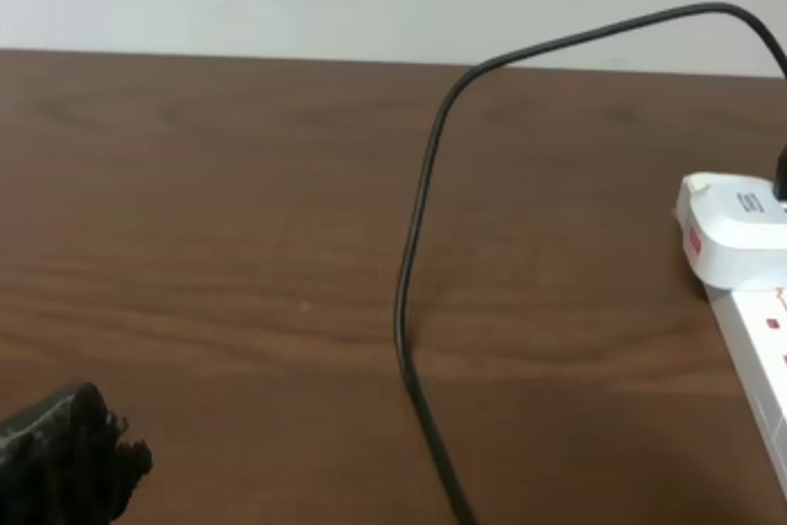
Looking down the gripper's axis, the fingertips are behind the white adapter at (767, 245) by 8 in.
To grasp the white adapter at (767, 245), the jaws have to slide right.
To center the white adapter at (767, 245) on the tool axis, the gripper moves 5 in to the right and 4 in down.
